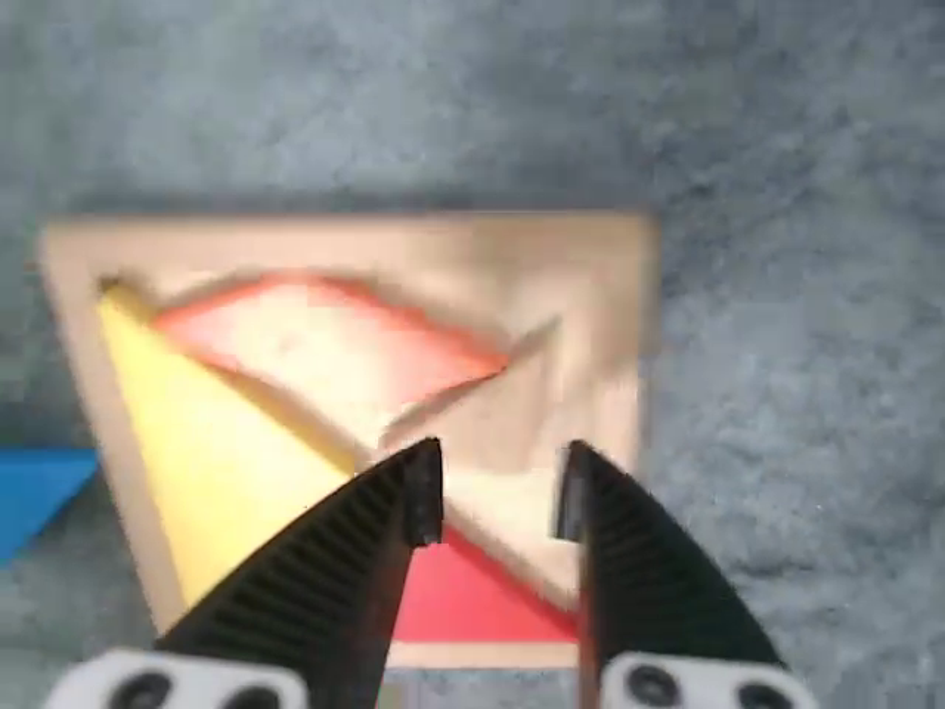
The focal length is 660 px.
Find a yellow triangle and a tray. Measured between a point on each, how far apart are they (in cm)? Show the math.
Yellow triangle: at (223, 445), depth ≈ 15.0 cm
Tray: at (606, 310), depth ≈ 13.7 cm
Difference in the image plane ≈ 8.9 cm
Depth difference = 15.0 - 13.7 = 1.3 cm
Distance = sqrt(difference in the image plane^2 + depth difference^2) = sqrt(8.9^2 + 1.3^2) = 9.0 cm
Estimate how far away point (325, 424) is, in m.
0.154
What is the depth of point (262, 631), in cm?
8.1
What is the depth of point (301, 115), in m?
0.130
